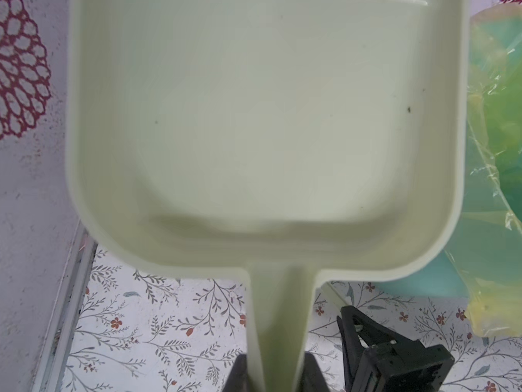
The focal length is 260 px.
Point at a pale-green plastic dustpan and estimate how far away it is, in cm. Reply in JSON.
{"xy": [266, 115], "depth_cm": 9.9}
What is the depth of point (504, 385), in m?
0.376
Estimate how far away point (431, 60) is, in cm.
10.0
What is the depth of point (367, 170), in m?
0.104
